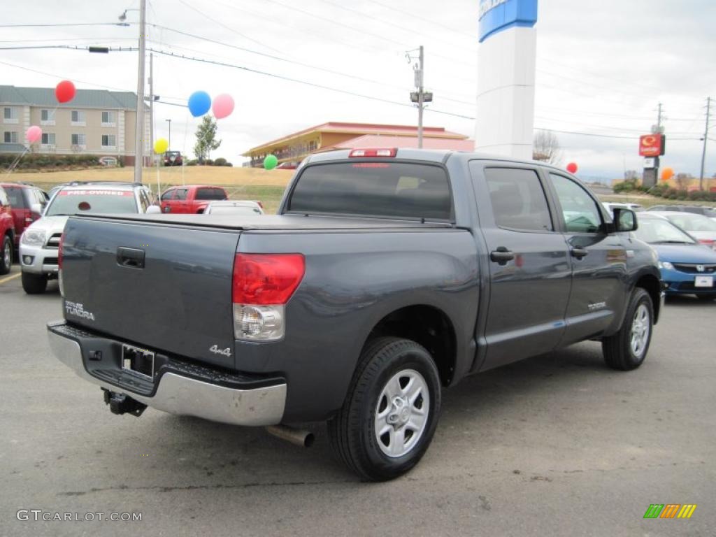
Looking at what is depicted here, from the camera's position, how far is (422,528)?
321cm

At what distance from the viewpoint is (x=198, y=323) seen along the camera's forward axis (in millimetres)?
3189

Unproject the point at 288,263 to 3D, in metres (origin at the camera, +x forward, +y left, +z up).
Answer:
(3.07, 0.33, 0.02)

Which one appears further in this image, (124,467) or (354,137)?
(354,137)

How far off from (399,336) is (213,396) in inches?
55.5

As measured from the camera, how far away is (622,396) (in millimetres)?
5492

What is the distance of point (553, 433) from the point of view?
457 cm

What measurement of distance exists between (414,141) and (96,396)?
50969 mm

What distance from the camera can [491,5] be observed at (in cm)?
2053

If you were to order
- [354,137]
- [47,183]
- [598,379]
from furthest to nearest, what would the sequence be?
[354,137]
[47,183]
[598,379]

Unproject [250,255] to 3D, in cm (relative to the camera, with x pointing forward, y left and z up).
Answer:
(301, 50, 6)

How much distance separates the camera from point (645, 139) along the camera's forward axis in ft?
234

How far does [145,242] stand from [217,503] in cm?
143

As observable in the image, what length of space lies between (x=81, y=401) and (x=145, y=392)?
2.03 m

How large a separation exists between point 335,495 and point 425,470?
64 cm

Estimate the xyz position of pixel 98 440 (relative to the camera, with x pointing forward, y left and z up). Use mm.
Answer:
(4219, 1689, -1121)

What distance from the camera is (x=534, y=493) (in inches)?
142

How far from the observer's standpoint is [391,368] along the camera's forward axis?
11.6 feet

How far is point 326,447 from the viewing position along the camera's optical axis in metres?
4.25

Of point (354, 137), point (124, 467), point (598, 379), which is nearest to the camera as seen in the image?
point (124, 467)

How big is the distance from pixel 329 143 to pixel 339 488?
66.2m

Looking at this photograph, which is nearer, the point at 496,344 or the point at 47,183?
the point at 496,344

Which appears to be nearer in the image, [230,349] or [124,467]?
[230,349]
